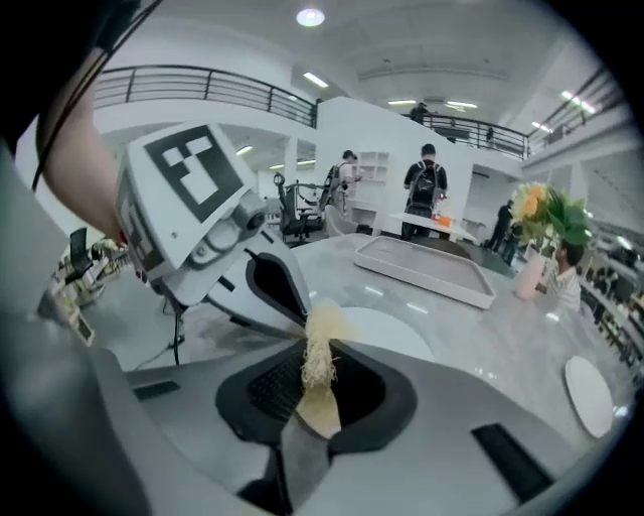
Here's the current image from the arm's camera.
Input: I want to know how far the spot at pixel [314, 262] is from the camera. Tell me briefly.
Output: The spot at pixel [314, 262] sits about 0.356 m away.
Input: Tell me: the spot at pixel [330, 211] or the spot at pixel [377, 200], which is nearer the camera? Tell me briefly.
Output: The spot at pixel [330, 211], I think.
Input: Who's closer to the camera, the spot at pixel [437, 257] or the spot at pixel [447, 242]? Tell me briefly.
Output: The spot at pixel [437, 257] is closer to the camera.
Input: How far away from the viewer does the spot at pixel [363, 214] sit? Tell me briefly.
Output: It's 3.283 m away.
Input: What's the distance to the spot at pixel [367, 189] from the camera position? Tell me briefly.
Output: It's about 3.079 m away.
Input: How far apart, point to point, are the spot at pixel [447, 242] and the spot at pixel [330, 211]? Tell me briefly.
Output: Somewhere around 0.892 m.
